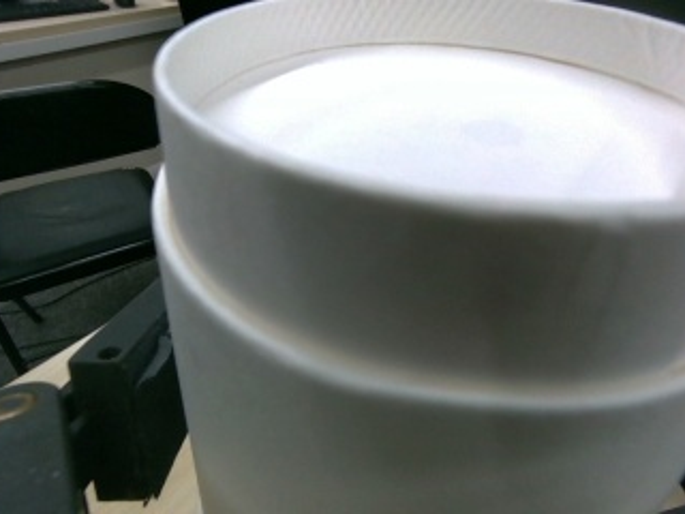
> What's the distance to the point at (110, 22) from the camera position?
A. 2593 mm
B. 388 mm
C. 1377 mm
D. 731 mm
C
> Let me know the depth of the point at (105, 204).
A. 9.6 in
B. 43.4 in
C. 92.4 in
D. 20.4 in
B
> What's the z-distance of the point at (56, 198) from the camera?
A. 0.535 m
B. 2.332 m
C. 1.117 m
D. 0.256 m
C
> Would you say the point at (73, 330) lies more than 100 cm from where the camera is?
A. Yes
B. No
A
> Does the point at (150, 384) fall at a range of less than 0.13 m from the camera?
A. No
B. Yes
B
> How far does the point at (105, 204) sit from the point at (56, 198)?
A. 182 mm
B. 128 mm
B
